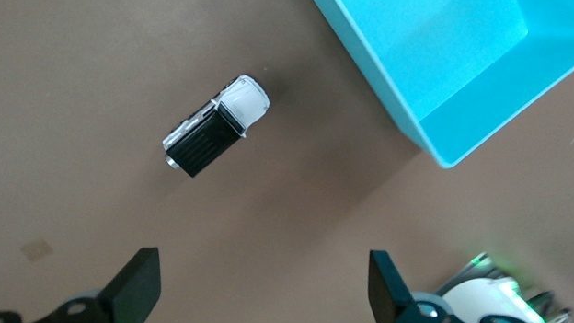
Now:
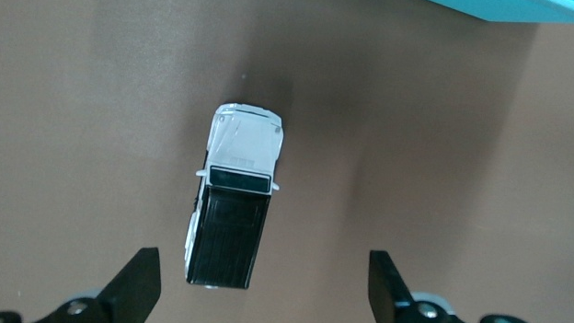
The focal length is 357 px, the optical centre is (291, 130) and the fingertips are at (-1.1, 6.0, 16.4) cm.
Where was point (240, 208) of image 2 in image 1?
[222, 133]
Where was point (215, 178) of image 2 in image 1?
[220, 108]
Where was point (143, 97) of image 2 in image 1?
[207, 40]
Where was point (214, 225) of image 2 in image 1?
[203, 132]
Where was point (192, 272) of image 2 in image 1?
[172, 148]
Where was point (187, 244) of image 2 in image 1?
[172, 134]
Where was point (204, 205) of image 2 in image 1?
[204, 118]
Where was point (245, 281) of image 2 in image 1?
[194, 172]
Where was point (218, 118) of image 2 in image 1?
[241, 80]
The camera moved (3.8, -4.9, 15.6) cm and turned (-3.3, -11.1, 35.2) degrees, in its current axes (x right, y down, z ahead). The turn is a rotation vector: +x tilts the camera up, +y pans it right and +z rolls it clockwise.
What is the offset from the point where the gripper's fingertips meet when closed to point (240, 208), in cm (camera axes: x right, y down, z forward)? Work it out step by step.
In image 1: (222, 133)
Lens distortion: small
Corrected for the turn = (222, 133) rotated by (3.3, 11.1, -35.2) degrees = (296, 132)
Shift in y = 132 − 208 = -76 px
Pixels from centre = 132 − 130 = 2 px
Depth = (focal length × move down − pixels from centre × move ahead) / shift = (357 × (-4.9) − 2 × 15.6) / (-76) = (-1749.3 − 31.2) / (-76) = -1780.5 / (-76) = 23.4 cm
Right of the camera = (x − centre x) × depth / focal length = (240 − 291) × 23.4 / 357 = -3.3 cm
Down from the camera = (y − centre y) × depth / focal length = (208 − 130) × 23.4 / 357 = 5.1 cm
Offset = (right, down, depth) − fingertips = (-3.3, 5.1, 23.4) − (-1.1, 6.0, 16.4) = (-2.2, -0.9, 7.0) cm
Is that point where the fingertips would close? no
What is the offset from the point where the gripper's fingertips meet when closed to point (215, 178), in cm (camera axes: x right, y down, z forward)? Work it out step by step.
In image 1: (220, 108)
Lens distortion: small
Corrected for the turn = (220, 108) rotated by (3.3, 11.1, -35.2) degrees = (280, 113)
Shift in x = 280 − 215 = 65 px
Pixels from centre = 280 − 291 = -11 px
Depth = (focal length × move right − pixels from centre × move ahead) / shift = (357 × 3.8 − (-11) × 15.6) / 65 = (1356.6 − (-171.6)) / 65 = 1528.2 / 65 = 23.5 cm
Right of the camera = (x − centre x) × depth / focal length = (215 − 291) × 23.5 / 357 = -5.0 cm
Down from the camera = (y − centre y) × depth / focal length = (178 − 130) × 23.5 / 357 = 3.2 cm
Offset = (right, down, depth) − fingertips = (-5.0, 3.2, 23.5) − (-1.1, 6.0, 16.4) = (-3.9, -2.8, 7.1) cm
Is that point where the fingertips would close? no
